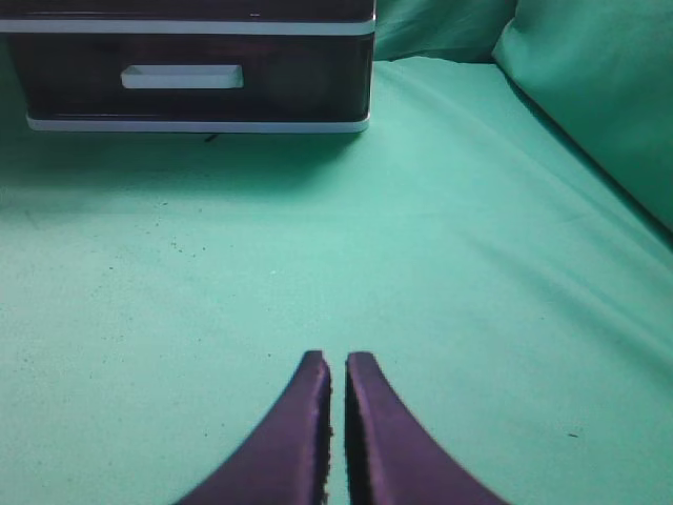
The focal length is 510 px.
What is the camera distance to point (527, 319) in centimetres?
30.6

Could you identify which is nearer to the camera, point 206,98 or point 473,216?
point 473,216

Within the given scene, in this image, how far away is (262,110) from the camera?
0.47m

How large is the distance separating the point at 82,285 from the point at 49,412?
0.09 metres

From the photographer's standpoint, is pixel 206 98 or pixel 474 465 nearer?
pixel 474 465

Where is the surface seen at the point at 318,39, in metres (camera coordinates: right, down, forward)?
(-0.017, -0.160, 0.428)

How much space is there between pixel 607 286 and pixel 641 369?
62mm

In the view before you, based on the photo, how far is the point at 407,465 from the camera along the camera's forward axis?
7.2 cm

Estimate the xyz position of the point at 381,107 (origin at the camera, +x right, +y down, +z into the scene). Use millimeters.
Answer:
(43, -126, 520)

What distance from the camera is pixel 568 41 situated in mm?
466

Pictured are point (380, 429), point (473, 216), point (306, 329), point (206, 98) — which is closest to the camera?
point (380, 429)

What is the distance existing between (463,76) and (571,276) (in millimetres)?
323

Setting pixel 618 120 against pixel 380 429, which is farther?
pixel 618 120

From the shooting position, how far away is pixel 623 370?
27.8 centimetres

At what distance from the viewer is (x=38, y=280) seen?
1.064ft

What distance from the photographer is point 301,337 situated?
0.29 metres

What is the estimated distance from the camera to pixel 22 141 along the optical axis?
46.5cm

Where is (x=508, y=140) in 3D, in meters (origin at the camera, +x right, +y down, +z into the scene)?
(0.154, -0.084, 0.470)

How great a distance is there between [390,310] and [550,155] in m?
0.24

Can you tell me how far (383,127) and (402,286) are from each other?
21.1cm

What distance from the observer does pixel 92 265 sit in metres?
0.34

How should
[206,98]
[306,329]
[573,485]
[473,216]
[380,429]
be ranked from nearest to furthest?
[380,429] < [573,485] < [306,329] < [473,216] < [206,98]

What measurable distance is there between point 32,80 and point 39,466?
14.00 inches
